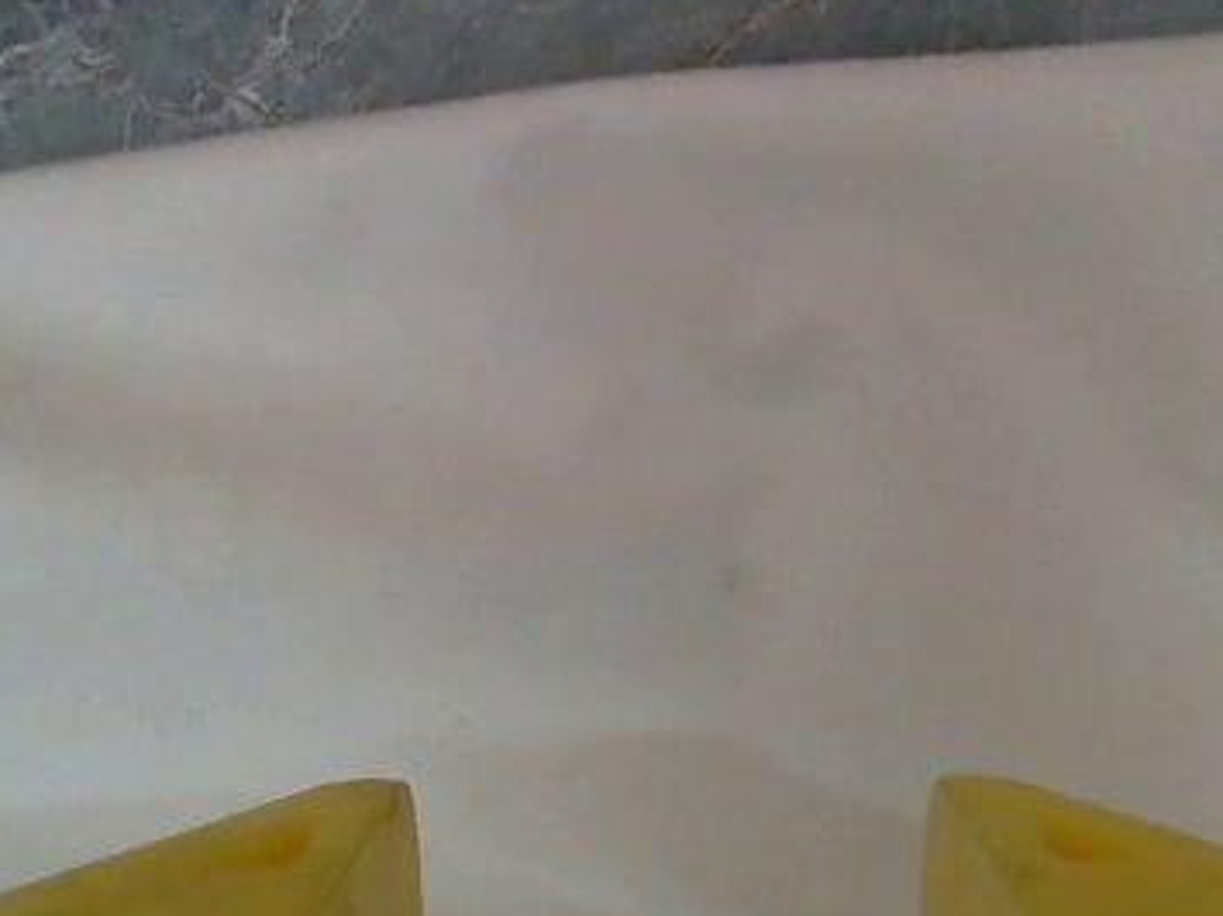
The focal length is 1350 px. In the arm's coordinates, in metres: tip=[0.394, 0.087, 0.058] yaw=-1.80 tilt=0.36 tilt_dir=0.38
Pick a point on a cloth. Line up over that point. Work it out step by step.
Cloth: at (1221, 439)
Spot straight below the gripper: (751, 635)
Error right in the picture ~ 0.042 m
Error up in the picture ~ 0.021 m
Picture right, in the arm's axes = (cos(yaw), sin(yaw)) = (cos(-1.80), sin(-1.80)) = (-0.227, -0.974)
Picture up, in the arm's axes = (-sin(yaw), cos(yaw)) = (0.974, -0.227)
Move = error right * picture right + error up * picture up = 0.042 * (-0.227, -0.974) + 0.021 * (0.974, -0.227) = (0.011, -0.046) m
Target = tip + move = (0.394, 0.087) + (0.011, -0.046) = (0.405, 0.041) m
Distance to move = sqrt(0.011**2 + (-0.046)**2) = 0.047 m
Already lined up (within 0.02 m)? 0.047 >= 0.02, so no
